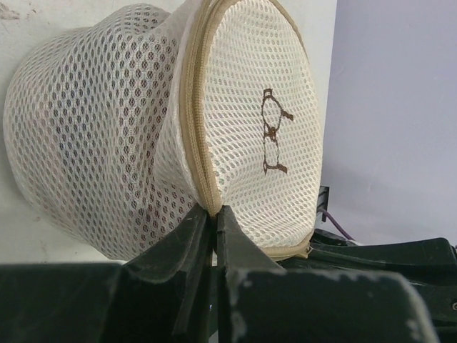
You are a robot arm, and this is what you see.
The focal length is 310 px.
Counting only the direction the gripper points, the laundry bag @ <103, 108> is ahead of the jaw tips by 3.2 cm.
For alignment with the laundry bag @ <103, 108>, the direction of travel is left.
